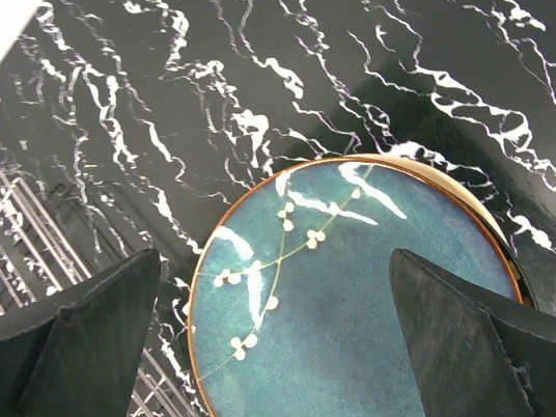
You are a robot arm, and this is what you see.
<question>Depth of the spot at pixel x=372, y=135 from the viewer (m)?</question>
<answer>~0.334 m</answer>
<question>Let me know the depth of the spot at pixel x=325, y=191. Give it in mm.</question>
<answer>~281 mm</answer>
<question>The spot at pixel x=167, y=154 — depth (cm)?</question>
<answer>~42.0 cm</answer>
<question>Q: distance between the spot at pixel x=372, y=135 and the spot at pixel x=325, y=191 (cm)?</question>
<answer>~8.5 cm</answer>
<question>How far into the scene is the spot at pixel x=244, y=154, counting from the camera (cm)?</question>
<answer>~38.3 cm</answer>
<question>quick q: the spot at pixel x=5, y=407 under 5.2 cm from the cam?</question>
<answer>no</answer>
